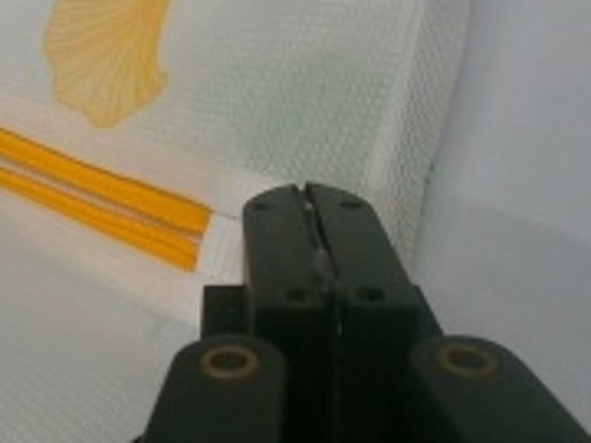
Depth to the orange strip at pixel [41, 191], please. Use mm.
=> Its depth is about 129 mm.
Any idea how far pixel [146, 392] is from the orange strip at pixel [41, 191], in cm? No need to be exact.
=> Around 5 cm.
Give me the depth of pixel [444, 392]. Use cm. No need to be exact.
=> That's 6 cm.
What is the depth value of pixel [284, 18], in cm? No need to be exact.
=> 12 cm.
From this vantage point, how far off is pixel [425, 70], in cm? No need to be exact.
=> 11 cm.
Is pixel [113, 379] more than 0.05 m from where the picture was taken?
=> Yes
